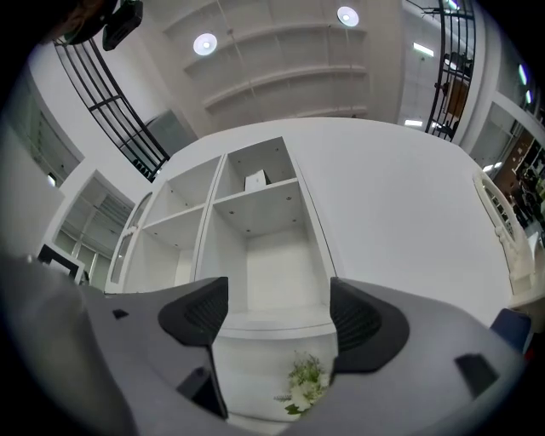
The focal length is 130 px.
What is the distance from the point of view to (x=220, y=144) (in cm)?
136.8

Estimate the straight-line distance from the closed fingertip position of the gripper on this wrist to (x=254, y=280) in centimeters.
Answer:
38.6

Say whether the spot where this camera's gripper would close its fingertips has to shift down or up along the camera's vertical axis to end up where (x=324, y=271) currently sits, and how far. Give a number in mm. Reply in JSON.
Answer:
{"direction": "down", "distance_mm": 36}

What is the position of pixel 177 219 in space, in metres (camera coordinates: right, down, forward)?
(-0.346, 0.009, 0.397)

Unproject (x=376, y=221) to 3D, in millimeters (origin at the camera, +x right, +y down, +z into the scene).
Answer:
(400, 20, 429)

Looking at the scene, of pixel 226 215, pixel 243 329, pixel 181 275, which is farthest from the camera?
pixel 181 275

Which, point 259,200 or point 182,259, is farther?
point 182,259

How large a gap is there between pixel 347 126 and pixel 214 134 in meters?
1.982

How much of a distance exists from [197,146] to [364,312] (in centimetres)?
237.7

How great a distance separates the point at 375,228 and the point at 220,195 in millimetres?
578

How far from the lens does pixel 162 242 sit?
50.8cm

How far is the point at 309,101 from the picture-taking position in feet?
10.620

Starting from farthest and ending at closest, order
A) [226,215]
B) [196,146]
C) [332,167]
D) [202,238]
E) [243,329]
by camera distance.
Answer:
[196,146]
[332,167]
[226,215]
[202,238]
[243,329]

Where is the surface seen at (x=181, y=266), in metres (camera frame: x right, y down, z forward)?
(-0.471, 0.251, 0.550)

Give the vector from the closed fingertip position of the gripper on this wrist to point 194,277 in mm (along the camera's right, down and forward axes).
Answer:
(-171, 81, 139)

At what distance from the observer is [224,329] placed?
174 millimetres

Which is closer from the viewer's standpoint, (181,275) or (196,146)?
(181,275)

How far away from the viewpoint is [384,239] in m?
0.385

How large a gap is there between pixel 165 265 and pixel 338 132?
144.9 cm

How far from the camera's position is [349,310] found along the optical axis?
0.195 ft

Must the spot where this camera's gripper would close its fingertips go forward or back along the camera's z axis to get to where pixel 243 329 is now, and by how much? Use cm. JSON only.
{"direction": "forward", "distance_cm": 6.2}

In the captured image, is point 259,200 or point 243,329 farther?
point 259,200

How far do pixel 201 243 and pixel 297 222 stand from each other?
0.331m

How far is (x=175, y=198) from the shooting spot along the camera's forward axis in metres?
0.651

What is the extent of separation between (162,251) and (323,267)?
2.277ft

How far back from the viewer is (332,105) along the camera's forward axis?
3.285 m

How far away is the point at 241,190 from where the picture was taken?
0.614 m
